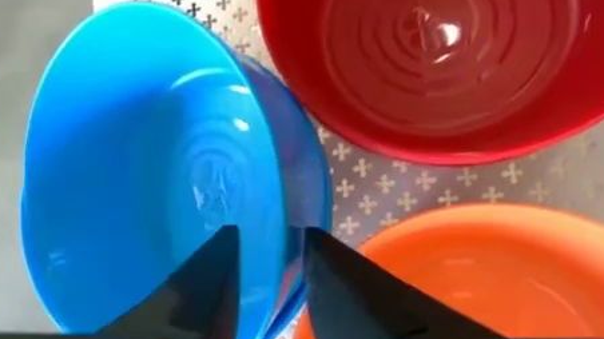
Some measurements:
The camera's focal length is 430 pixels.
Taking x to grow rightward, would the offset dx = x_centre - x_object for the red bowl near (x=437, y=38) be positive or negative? Negative.
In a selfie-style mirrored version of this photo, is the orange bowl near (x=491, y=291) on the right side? No.
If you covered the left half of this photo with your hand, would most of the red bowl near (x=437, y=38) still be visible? Yes.
